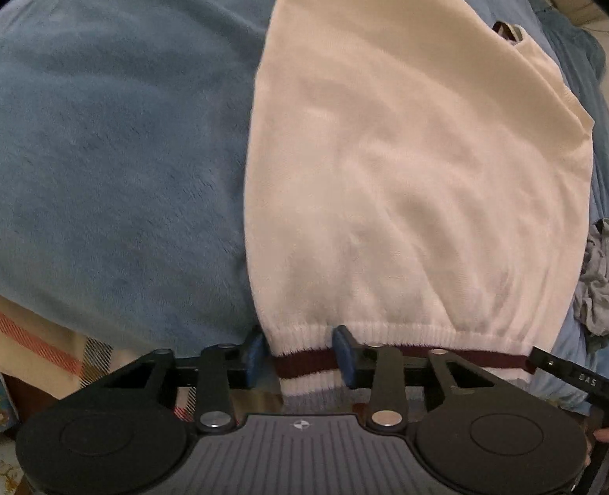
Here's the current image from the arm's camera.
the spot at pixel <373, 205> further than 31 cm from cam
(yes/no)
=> no
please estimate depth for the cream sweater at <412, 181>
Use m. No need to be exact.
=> roughly 0.19 m
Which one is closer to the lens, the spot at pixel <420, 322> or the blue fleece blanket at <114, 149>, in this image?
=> the blue fleece blanket at <114, 149>
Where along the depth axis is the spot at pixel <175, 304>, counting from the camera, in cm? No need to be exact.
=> roughly 13 cm
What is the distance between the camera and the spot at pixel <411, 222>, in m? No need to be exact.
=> roughly 0.19 m
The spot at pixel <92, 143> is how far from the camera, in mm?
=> roughly 111 mm
